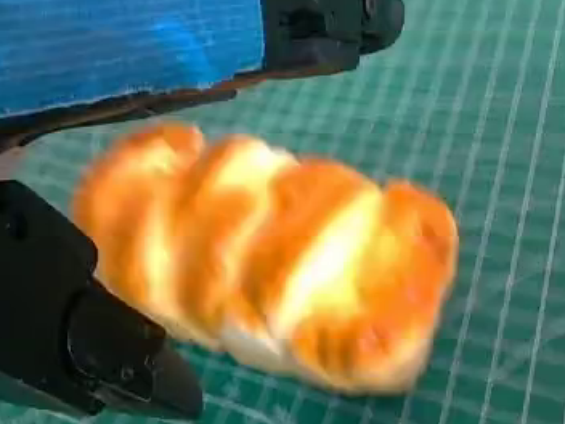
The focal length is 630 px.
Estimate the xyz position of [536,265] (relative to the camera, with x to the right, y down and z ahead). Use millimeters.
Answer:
(74, 16, 185)

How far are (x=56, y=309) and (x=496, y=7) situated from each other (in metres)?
0.223

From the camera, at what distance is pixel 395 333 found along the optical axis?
14.8 cm

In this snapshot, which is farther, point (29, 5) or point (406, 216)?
point (406, 216)

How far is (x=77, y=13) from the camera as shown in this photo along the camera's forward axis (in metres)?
0.061

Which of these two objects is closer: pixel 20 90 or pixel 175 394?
pixel 20 90

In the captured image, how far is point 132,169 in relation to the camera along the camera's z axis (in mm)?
183

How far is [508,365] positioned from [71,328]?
125 millimetres

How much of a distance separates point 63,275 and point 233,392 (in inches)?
4.13

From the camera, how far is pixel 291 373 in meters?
0.169

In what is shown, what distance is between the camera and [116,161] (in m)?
0.185

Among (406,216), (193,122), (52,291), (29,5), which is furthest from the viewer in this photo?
(193,122)

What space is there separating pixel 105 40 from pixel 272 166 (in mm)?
114

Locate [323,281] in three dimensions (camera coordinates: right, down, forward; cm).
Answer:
(1.0, 1.7, 15.2)

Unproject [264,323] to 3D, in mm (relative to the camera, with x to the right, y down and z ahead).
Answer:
(-5, 27, 156)

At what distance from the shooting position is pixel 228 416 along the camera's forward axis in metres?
0.180

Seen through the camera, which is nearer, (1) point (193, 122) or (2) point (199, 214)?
(2) point (199, 214)

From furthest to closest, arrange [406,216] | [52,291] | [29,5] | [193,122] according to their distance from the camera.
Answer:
[193,122], [406,216], [52,291], [29,5]

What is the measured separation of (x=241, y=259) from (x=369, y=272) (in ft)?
0.105

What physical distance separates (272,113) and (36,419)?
13.5 cm

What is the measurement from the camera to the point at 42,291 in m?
0.086

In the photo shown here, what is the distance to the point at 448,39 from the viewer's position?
0.246 metres

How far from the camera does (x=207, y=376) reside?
188 millimetres
